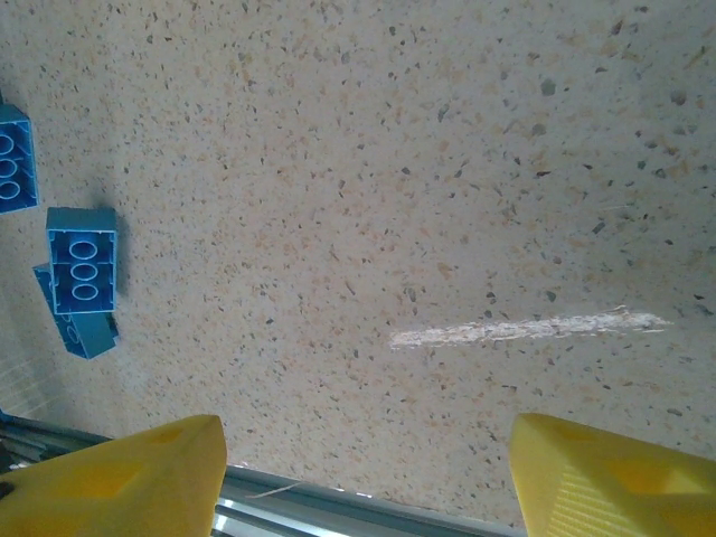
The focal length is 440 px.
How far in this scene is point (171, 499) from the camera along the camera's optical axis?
69mm

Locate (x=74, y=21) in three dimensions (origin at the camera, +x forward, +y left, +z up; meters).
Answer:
(0.204, 0.134, 0.118)

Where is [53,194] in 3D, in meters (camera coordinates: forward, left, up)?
(0.279, 0.197, 0.051)

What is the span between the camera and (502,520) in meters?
0.171

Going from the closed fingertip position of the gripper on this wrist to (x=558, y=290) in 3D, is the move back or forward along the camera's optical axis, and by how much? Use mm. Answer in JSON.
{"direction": "forward", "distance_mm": 34}

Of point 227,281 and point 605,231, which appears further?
point 227,281

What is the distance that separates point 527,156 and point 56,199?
291 millimetres

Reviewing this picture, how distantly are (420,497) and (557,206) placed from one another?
0.142 metres

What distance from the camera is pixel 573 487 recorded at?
0.067m

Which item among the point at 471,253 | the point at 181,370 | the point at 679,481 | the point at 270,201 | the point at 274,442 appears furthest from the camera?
the point at 181,370

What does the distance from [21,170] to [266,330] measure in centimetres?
20.8

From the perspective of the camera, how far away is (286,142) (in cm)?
16.2

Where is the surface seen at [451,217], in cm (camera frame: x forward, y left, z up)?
(13.7, -2.9, 1.7)

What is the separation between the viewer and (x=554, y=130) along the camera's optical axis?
11.3cm

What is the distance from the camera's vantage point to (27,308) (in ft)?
1.279

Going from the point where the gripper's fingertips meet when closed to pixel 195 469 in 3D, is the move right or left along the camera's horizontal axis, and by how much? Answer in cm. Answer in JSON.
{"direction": "left", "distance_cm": 3.1}

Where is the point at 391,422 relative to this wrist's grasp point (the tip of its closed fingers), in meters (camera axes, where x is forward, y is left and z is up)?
(0.093, -0.012, -0.029)

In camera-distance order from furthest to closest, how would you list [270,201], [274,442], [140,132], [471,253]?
[274,442]
[140,132]
[270,201]
[471,253]

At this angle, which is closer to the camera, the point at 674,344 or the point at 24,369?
the point at 674,344

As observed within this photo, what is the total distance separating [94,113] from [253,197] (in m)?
0.112

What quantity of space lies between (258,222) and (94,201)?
13.4 centimetres

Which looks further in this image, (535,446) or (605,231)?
(605,231)

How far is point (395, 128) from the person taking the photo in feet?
0.447

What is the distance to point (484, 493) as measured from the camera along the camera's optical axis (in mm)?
171

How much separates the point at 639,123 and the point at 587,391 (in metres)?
0.078

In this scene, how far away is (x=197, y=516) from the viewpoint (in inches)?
3.11

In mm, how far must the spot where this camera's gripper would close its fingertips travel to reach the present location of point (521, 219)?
75
